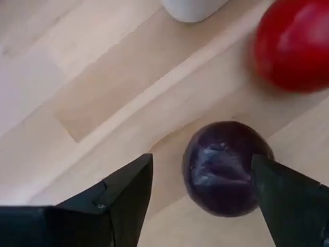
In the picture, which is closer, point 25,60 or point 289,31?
point 289,31

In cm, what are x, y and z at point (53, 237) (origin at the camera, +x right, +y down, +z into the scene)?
(-2.0, 2.0, 4.0)

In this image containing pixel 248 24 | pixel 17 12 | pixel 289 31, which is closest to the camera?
pixel 289 31

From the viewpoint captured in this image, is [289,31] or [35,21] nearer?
[289,31]

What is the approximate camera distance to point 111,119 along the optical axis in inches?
7.88

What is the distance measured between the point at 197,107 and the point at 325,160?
0.12 metres

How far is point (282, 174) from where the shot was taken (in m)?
0.08

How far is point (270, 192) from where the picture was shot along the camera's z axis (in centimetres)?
7.7

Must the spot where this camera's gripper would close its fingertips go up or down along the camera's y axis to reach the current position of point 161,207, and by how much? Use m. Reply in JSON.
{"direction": "down", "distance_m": 0.056}

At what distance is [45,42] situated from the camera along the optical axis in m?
0.20

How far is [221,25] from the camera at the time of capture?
0.18 meters

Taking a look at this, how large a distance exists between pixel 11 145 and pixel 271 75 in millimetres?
231

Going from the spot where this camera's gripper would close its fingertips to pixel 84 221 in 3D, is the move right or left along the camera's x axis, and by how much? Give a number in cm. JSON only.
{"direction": "left", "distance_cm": 3.3}

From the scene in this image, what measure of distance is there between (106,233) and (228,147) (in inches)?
3.75

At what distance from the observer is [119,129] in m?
0.20

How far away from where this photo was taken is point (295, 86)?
5.48 inches

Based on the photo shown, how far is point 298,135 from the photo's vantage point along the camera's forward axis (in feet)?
0.60

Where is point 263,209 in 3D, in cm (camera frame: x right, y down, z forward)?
(3.8, 3.3, 8.2)

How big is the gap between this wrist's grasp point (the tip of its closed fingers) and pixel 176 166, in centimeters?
9.0

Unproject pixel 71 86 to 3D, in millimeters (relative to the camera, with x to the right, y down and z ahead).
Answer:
(-83, -33, 202)

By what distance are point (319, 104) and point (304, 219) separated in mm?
157

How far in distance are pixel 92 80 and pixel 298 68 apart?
6.30 inches

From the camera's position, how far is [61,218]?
4.2cm

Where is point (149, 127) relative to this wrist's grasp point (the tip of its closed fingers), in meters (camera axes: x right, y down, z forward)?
(-0.028, -0.016, 0.088)

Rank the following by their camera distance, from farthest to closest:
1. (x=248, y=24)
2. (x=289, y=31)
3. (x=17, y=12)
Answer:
(x=17, y=12) > (x=248, y=24) > (x=289, y=31)

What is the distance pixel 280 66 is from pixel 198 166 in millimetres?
82
